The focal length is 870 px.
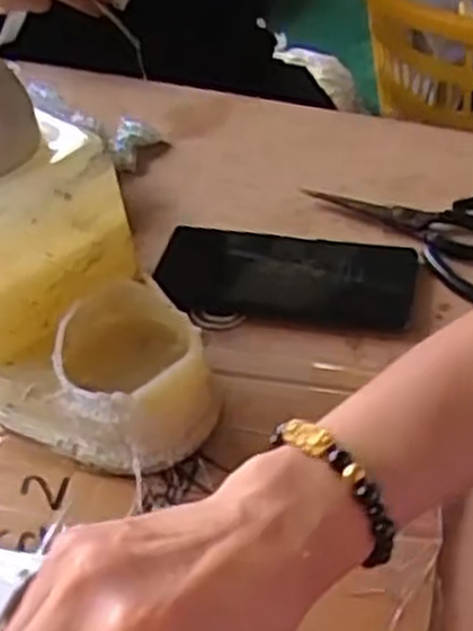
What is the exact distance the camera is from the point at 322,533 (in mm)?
290

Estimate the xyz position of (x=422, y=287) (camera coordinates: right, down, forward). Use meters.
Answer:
(0.112, -0.016, 0.522)

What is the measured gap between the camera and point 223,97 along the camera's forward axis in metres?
0.71

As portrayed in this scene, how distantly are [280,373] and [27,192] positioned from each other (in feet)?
0.52

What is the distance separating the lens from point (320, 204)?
1.947ft

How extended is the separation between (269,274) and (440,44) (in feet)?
1.66

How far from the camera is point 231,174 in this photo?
0.63 metres

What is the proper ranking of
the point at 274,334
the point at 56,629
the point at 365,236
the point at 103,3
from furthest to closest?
the point at 103,3 → the point at 365,236 → the point at 274,334 → the point at 56,629

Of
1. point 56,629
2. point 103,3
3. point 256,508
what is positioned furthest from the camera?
point 103,3

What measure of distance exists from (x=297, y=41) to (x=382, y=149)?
5.582ft

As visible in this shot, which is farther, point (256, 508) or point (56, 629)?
point (256, 508)

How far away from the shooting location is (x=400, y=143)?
0.64 m

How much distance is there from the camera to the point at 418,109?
1005 millimetres

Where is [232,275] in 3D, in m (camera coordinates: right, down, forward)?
(-0.002, -0.023, 0.523)

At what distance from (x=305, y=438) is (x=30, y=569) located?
11.3 cm

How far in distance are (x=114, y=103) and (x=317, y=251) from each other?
0.27m

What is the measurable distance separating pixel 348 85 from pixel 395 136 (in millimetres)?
1742

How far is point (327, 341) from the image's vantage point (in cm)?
49.3

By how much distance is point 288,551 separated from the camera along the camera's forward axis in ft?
0.93

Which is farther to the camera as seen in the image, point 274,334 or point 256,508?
point 274,334

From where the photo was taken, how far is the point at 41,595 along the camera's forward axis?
0.839 ft

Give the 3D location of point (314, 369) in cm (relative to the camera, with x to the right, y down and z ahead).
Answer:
(4.3, 2.9, 47.3)

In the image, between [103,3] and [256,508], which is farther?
[103,3]
